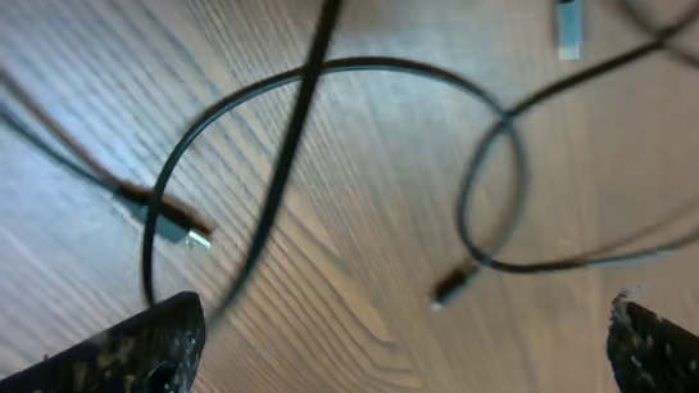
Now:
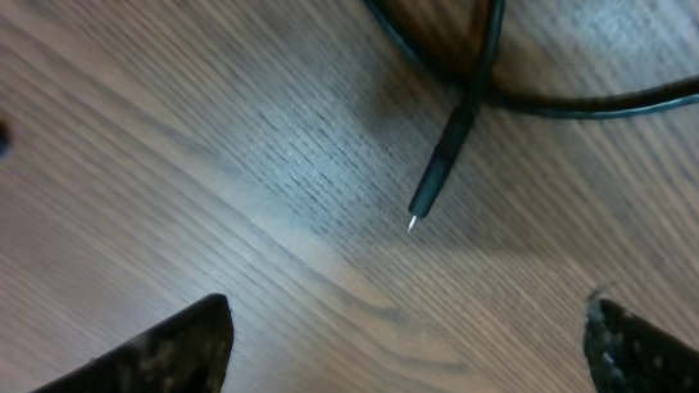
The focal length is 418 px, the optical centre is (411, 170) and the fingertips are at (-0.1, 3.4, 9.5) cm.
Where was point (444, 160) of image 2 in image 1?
[459, 283]
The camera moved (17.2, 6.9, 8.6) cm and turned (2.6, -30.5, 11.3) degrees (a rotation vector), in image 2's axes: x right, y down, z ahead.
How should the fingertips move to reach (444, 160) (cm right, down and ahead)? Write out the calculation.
In image 1: (459, 283)
Lens distortion: small
Without the rotation = (459, 283) rotated by (-2.6, 30.5, -11.3) degrees = (761, 296)
Shift in x = 761 - 444 = 317 px
Pixels from centre = 761 - 411 = 350 px
Depth = (focal length * move right - pixels from centre * move ahead) / shift = (418 * 17.2 - 350 * 8.6) / 317 = (7189.6 - 3010) / 317 = 4179.6 / 317 = 13.2 cm
Right of the camera = (x - centre x) * depth / focal length = (444 - 411) * 13.2 / 418 = 1.0 cm
Down from the camera = (y - centre y) * depth / focal length = (160 - 170) * 13.2 / 418 = -0.3 cm
Offset = (right, down, depth) - fingertips = (1.0, -0.3, 13.2) - (-0.1, 3.4, 9.5) = (1.1, -3.7, 3.7) cm
Would the fingertips close on that exact spot? no
